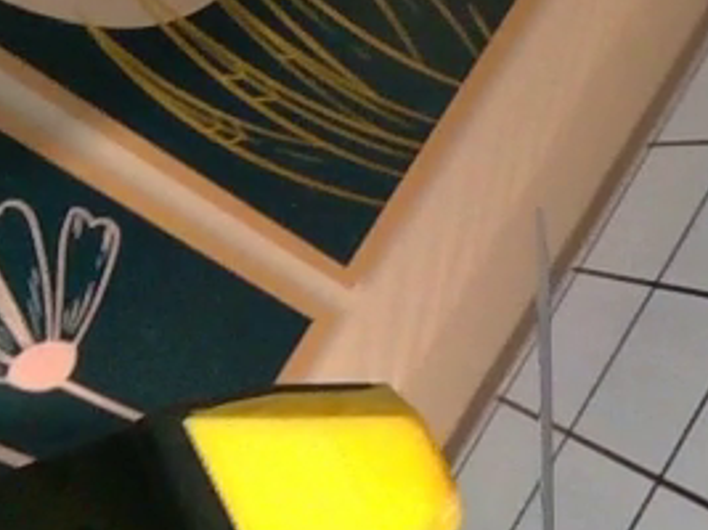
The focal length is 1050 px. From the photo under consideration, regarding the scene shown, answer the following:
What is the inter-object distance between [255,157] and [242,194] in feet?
0.09

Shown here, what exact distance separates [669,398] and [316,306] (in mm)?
295

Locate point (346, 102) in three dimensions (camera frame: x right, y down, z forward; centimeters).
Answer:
(-0.3, -11.1, 73.8)

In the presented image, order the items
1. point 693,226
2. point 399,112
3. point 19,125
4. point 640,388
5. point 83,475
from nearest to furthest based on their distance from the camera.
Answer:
point 83,475 < point 640,388 < point 693,226 < point 19,125 < point 399,112

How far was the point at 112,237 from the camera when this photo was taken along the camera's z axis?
0.71m

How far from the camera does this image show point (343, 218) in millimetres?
744

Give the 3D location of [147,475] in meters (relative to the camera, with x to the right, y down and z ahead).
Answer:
(-0.042, 0.044, 0.226)

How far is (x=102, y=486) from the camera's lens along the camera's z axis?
0.718 feet

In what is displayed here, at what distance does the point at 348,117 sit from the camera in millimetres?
740

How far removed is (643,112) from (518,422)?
254mm

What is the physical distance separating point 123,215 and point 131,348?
86 mm

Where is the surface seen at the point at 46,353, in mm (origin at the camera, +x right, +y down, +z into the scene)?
(-192, 58, 702)

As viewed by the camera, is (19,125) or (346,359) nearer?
(19,125)

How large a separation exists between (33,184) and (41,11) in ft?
0.35

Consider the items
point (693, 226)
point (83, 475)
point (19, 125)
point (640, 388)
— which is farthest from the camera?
point (19, 125)

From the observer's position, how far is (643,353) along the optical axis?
0.56 meters

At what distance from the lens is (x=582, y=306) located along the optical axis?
2.153ft

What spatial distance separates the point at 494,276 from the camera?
0.77 m

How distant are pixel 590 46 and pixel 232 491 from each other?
0.64m

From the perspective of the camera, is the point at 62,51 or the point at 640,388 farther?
the point at 62,51

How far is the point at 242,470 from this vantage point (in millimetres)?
207

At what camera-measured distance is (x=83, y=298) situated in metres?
0.70
